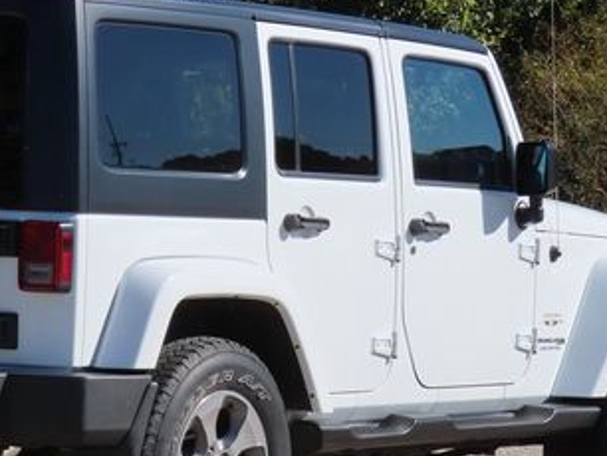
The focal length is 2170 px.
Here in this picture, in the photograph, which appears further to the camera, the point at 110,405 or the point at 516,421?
the point at 516,421

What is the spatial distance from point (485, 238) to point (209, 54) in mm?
1631

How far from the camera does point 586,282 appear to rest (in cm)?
895

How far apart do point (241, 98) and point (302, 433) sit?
1.18 meters

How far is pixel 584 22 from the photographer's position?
78.6 ft

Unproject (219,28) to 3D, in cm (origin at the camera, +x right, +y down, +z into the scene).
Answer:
(-28, -66, 727)

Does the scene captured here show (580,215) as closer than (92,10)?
No

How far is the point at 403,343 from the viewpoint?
793cm

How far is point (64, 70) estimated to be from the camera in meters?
6.70

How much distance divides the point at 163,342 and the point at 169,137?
2.21ft

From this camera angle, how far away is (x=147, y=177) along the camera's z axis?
22.5 feet

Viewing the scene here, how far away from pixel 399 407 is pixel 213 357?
1.22 m

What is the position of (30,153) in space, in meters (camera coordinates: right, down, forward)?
(-0.84, -0.23, 6.67)

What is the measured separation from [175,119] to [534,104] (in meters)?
16.0

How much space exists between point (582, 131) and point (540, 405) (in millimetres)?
13157

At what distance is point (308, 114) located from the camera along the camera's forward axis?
7571mm

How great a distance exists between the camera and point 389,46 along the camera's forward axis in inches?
319

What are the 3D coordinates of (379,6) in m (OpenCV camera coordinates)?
(0.76, -2.22, 21.98)

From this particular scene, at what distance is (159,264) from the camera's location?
6821mm

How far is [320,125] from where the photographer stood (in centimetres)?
762

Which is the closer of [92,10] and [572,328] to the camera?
[92,10]
